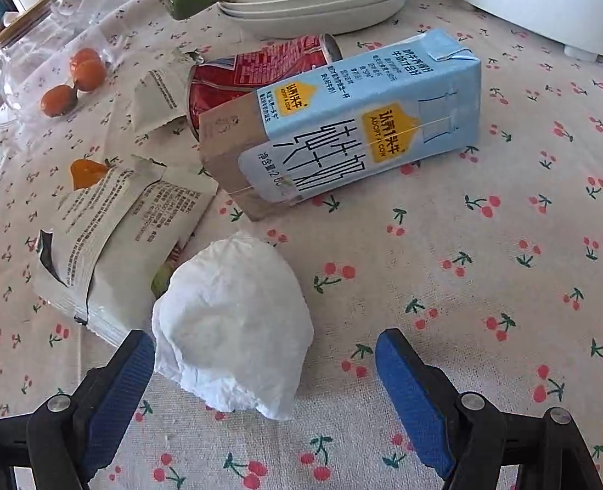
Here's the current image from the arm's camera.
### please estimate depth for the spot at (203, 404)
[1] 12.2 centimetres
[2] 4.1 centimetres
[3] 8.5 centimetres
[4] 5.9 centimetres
1

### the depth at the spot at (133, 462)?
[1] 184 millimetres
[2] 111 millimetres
2

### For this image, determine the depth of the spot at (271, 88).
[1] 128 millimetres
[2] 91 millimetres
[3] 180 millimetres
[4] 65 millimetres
1

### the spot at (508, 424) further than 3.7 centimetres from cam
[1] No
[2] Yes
2

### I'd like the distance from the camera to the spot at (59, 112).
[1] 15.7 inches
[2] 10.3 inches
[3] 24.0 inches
2

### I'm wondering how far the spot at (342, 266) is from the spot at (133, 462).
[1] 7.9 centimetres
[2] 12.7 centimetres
2

